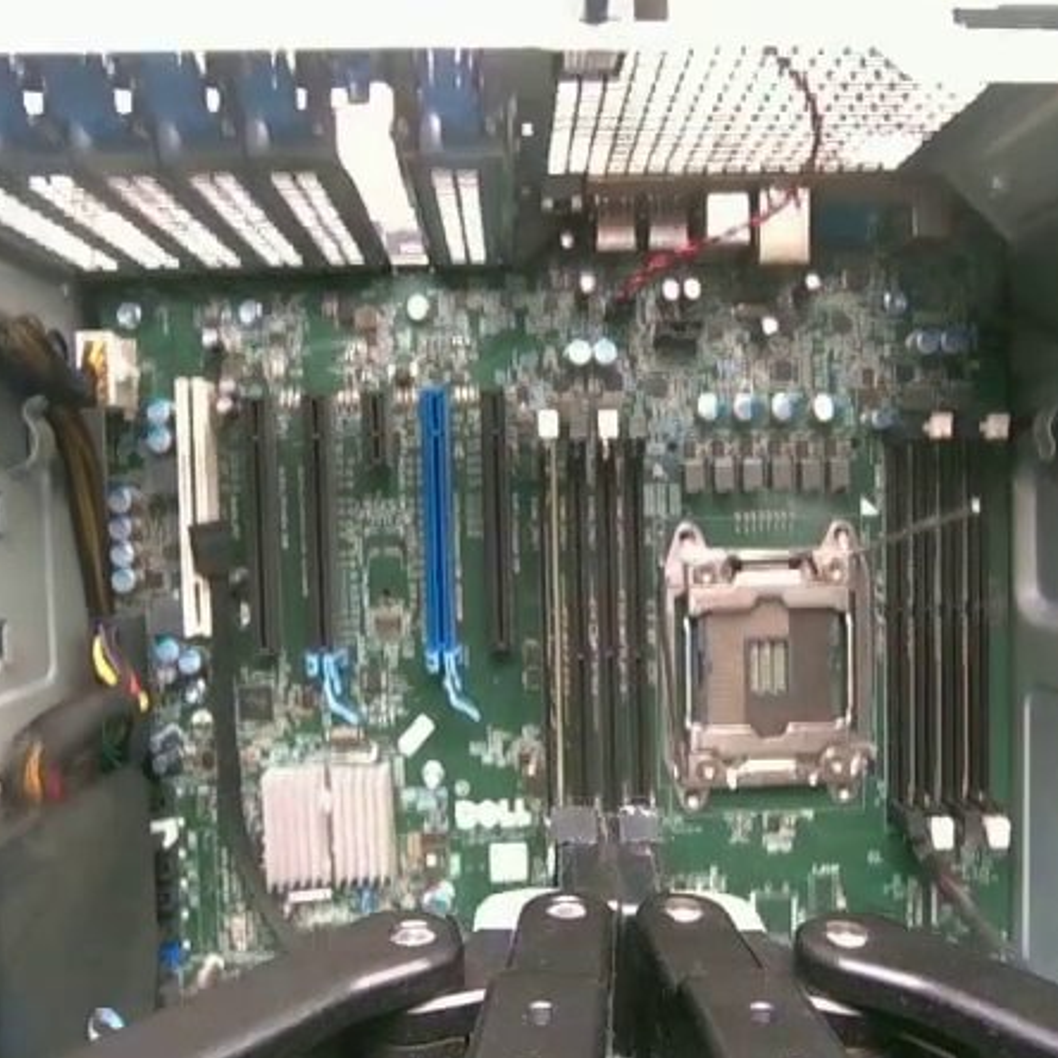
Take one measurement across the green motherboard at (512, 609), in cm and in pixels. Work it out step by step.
Physical span ≈ 30.6 cm
Opposite edges: (150, 635), (1006, 575)
Span in the image = √((1006 − 150)² + (635 − 575)²) = 858 px
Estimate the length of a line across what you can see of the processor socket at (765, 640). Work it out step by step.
Physical span ≈ 8.5 cm
Opposite edges: (763, 549), (769, 788)
Span in the image = √((769 − 763)² + (788 − 549)²) = 239 px
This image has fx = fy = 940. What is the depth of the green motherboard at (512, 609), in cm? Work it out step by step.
Distance from the camera = focal length × physical span ÷ span in the image = 940 × 30.6 ÷ 858 = 33.5 cm
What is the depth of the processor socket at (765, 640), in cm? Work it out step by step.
Distance from the camera = focal length × physical span ÷ span in the image = 940 × 8.5 ÷ 239 = 33.4 cm
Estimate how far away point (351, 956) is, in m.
0.10
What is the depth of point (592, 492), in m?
0.33
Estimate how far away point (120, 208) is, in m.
0.25
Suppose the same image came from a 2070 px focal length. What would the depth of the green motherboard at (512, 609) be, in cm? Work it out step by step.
Distance from the camera = focal length × physical span ÷ span in the image = 2070 × 30.6 ÷ 858 = 73.8 cm
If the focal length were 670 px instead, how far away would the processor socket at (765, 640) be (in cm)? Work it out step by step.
Distance from the camera = focal length × physical span ÷ span in the image = 670 × 8.5 ÷ 239 = 23.8 cm
